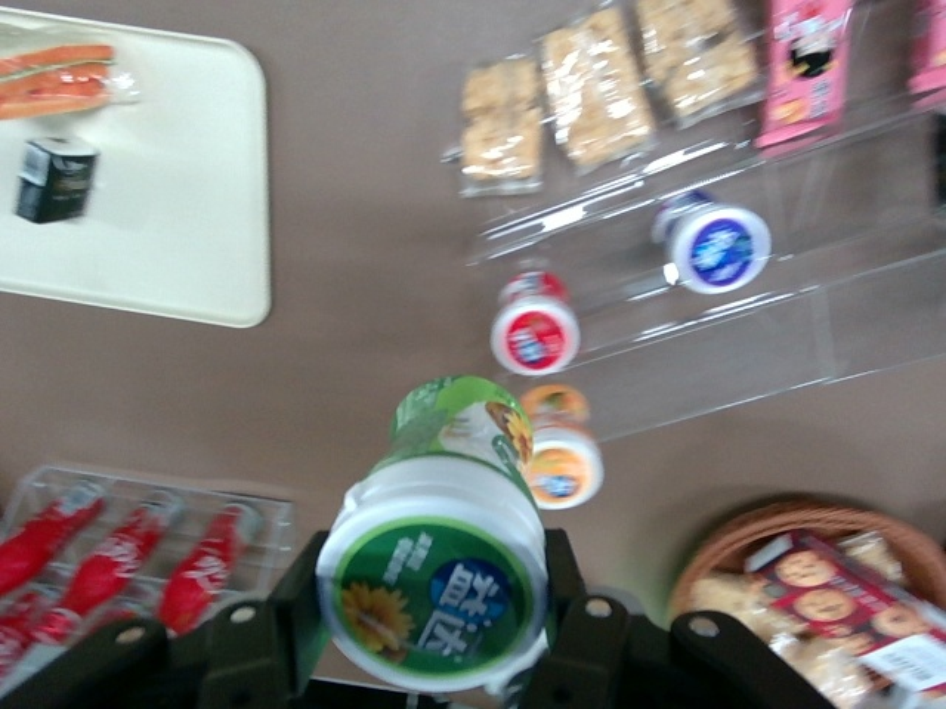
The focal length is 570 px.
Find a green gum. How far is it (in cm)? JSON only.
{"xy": [441, 557], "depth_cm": 12.6}
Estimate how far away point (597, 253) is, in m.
0.529
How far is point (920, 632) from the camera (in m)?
0.546
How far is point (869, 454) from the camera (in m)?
0.590
